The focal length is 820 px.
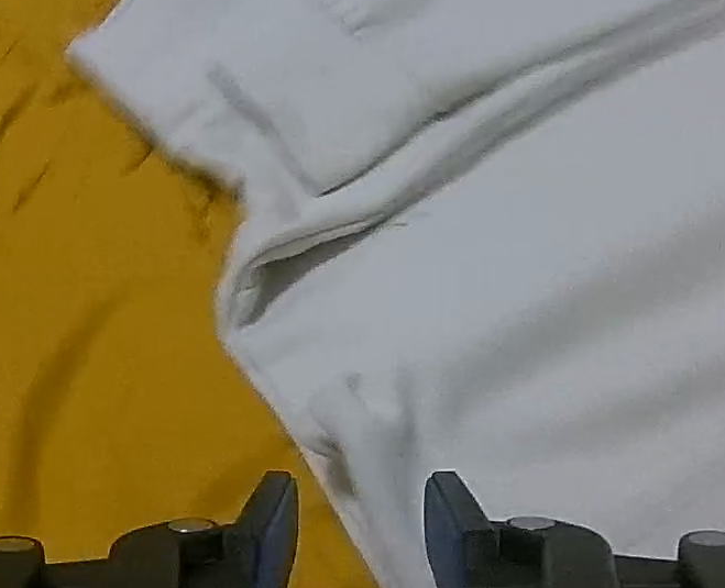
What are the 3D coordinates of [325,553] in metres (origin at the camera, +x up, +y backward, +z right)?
(-0.068, -0.210, -0.010)

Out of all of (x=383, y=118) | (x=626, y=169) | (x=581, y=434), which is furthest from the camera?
(x=383, y=118)

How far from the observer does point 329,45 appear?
1.092 ft

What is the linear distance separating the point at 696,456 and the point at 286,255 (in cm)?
13.9

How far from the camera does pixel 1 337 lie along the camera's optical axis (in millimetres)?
287

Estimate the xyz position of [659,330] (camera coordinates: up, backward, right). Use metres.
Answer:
(-0.010, -0.214, 0.081)

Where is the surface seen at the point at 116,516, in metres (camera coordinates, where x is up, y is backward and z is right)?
(-0.067, -0.234, -0.074)

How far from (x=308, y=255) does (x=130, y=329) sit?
0.223 ft

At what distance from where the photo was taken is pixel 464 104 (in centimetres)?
29.3

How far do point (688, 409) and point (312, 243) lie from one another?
0.127 m

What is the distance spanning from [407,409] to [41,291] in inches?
6.24

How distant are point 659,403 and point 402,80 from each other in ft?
0.539

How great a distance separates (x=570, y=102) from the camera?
0.277m

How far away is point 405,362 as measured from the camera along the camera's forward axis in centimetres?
22.7

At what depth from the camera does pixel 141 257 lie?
0.975 feet

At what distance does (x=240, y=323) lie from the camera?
250 mm

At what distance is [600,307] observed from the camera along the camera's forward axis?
0.224 meters

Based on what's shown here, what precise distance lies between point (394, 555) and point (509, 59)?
18.9 cm

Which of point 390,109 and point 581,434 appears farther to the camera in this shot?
point 390,109

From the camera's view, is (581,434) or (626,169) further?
(626,169)

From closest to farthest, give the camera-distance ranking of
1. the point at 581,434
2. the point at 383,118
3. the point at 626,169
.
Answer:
1. the point at 581,434
2. the point at 626,169
3. the point at 383,118

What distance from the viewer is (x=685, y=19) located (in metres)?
0.288
